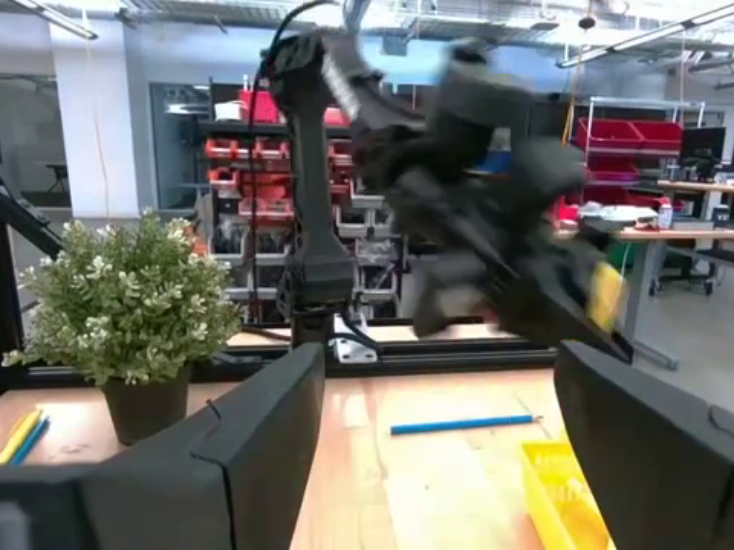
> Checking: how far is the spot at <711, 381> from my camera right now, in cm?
262.5 centimetres
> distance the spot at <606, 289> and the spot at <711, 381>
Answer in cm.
296.1 centimetres
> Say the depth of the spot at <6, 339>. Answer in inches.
23.1 inches
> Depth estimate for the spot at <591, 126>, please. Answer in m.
5.041 metres
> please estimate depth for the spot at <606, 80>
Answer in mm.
5111 millimetres
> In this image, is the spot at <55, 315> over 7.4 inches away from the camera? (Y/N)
Y
